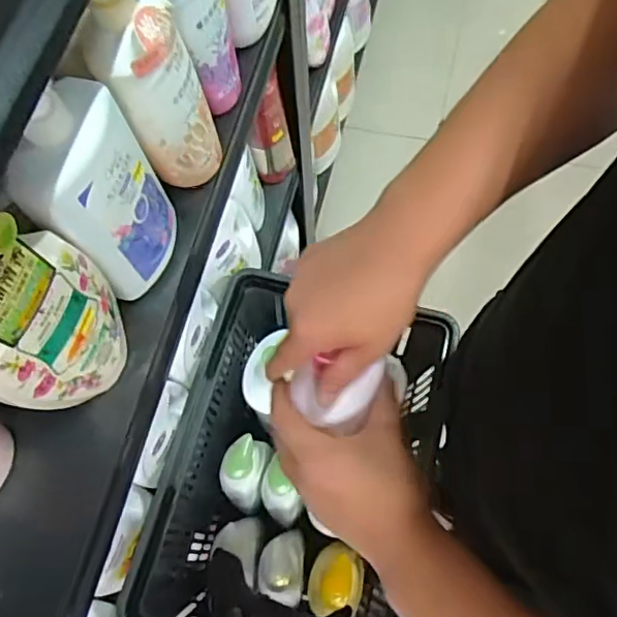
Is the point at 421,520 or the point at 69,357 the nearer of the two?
the point at 421,520

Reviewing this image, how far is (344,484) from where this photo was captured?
413 mm

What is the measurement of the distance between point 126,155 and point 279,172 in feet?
1.88

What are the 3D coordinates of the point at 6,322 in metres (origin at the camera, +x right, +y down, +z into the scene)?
(-0.195, 0.009, 0.374)

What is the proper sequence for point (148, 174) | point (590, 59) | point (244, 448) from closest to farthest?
point (590, 59)
point (148, 174)
point (244, 448)

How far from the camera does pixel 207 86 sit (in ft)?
1.94

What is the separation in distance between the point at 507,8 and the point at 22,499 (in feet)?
6.28

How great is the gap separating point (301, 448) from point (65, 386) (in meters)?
0.20

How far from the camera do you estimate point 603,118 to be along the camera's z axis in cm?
37.0

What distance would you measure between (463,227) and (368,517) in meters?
0.20

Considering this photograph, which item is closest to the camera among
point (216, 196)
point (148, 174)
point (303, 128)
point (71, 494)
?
point (148, 174)

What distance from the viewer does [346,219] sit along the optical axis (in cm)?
168.8

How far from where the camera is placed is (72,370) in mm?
464

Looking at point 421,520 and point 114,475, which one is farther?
point 114,475

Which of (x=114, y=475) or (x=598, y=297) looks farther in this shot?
(x=114, y=475)

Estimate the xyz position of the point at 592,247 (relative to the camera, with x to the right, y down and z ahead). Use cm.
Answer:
(18.1, -3.9, 37.7)

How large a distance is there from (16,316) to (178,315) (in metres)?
0.23

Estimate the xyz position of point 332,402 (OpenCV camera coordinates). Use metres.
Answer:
(0.018, 0.071, 0.441)

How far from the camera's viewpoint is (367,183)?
1684 mm

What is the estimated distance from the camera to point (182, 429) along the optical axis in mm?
741

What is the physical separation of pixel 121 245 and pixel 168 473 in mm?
346

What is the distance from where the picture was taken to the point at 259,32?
0.67 metres

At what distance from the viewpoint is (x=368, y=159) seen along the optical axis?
5.448 feet
